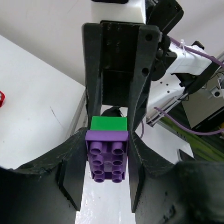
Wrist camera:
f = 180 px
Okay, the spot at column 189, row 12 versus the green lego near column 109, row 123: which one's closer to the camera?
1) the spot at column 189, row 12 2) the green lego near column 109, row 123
2

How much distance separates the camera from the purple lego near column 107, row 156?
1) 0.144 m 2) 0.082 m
1

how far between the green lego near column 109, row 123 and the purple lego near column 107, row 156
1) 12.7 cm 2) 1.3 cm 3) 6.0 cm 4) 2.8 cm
4

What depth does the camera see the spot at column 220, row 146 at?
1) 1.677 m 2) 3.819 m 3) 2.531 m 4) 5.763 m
2

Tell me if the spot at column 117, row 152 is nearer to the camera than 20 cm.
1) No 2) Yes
2

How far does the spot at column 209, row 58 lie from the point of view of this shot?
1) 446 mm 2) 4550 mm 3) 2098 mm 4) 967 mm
1

